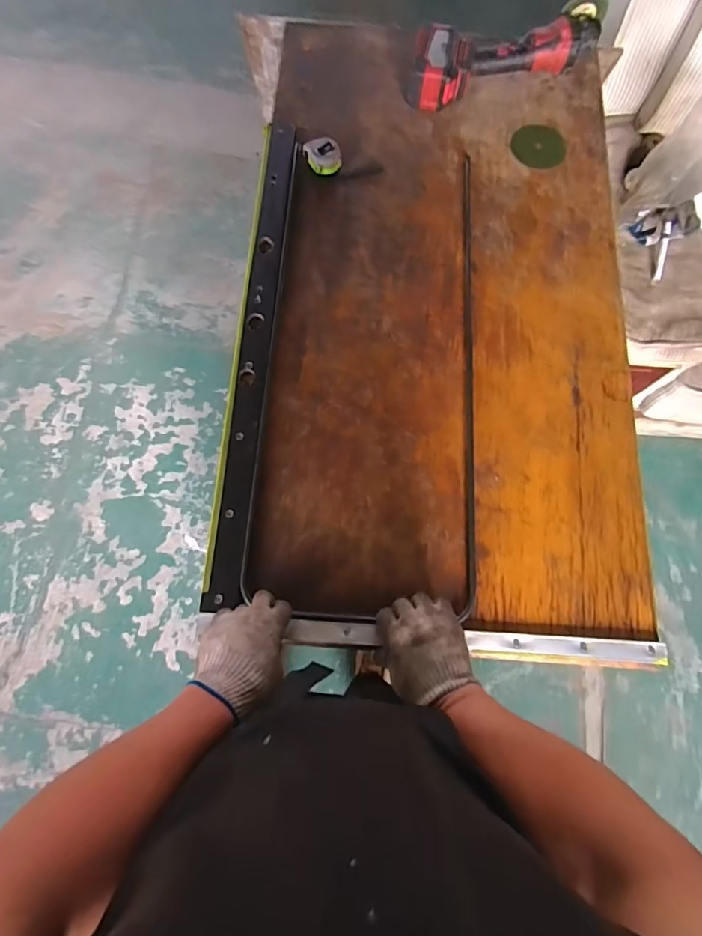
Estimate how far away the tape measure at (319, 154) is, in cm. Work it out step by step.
Endpoints: (324, 136), (324, 177)
True size ≈ 7.3 cm
Apparent size = 177 - 136 = 41 px
Focal length ≈ 480 px
Depth = focal length × true size / apparent size = 480 × 7.3 / 41 = 85.5 cm
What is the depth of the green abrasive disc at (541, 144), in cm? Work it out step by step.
Endpoints: (509, 147), (566, 147)
True size ≈ 10.8 cm
Apparent size = 566 - 509 = 57 px
Depth = focal length × true size / apparent size = 480 × 10.8 / 57 = 90.9 cm
